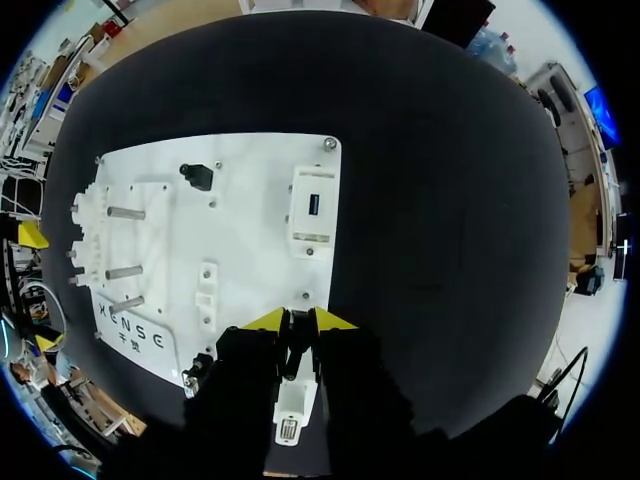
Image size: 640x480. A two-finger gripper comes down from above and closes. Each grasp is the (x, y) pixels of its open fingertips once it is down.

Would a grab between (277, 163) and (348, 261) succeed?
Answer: Yes

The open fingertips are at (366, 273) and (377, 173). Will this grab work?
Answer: No

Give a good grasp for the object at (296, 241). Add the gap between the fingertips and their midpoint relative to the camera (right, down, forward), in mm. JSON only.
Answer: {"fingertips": [[277, 207], [352, 211]], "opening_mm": 51, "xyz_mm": [4, -17, 142]}

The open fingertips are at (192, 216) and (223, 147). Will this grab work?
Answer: Yes

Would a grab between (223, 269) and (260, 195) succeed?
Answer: No

